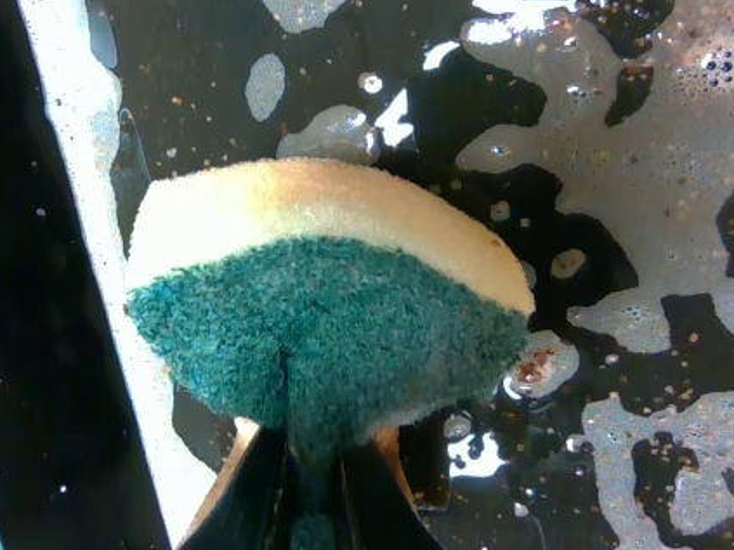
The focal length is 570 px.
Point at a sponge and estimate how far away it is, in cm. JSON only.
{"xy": [328, 301], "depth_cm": 8.1}
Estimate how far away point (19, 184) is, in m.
0.119
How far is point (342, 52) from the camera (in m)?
0.108
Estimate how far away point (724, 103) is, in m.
0.093
